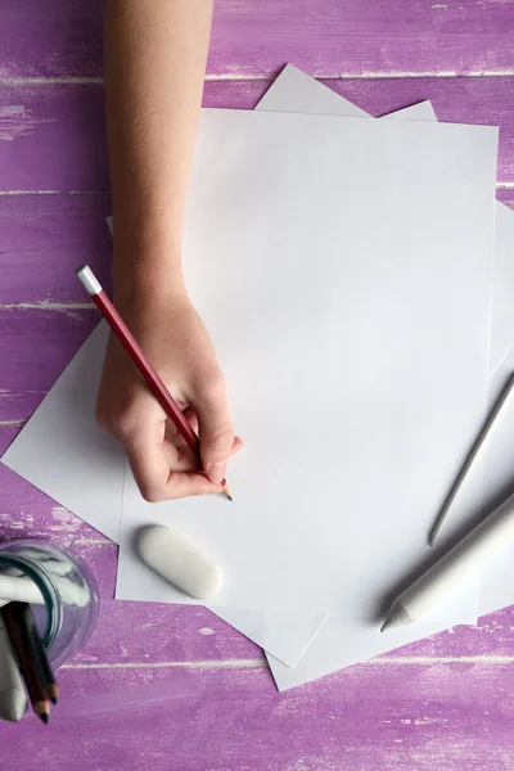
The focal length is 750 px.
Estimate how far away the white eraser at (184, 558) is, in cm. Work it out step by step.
Opposite edges: (139, 531), (218, 592)
True span ≈ 8.3 cm
Span in pixels = sqrt((218 - 139)^2 + (592 - 531)^2) = 100 px
Distance = focal length * true span / span in pixels = 750 * 8.3 / 100 = 62.3 cm
